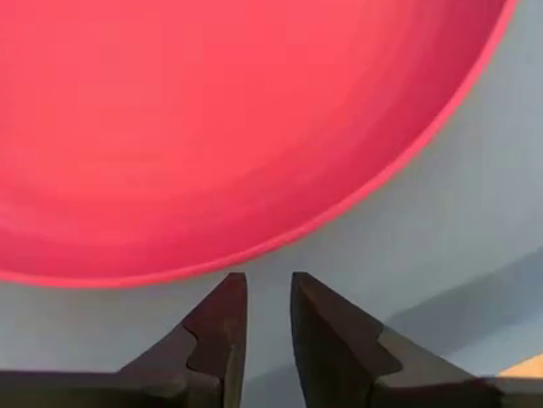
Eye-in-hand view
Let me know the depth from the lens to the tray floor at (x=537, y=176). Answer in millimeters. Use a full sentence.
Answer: The range from the camera to the tray floor at (x=537, y=176) is 151 mm.
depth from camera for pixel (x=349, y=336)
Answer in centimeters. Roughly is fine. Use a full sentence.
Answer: Relative to the camera, pixel (x=349, y=336) sits at a depth of 7 cm.
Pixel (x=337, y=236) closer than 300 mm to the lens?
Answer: yes
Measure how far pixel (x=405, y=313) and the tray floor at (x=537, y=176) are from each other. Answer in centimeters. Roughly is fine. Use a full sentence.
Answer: Taking depth into account, pixel (x=405, y=313) and the tray floor at (x=537, y=176) are 6 cm apart.
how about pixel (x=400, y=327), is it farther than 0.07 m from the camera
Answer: yes
